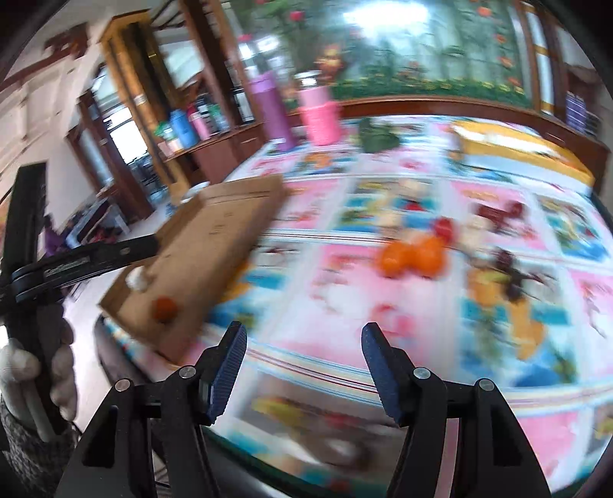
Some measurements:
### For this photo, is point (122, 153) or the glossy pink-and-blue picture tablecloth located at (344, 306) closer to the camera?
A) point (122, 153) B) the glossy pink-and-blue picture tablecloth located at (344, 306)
B

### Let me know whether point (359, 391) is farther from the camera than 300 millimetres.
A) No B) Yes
A

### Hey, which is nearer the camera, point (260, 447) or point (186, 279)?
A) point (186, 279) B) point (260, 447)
B

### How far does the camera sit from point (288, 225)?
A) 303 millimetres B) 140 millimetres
A

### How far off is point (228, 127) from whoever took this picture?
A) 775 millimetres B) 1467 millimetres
B

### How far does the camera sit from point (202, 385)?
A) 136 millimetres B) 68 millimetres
B

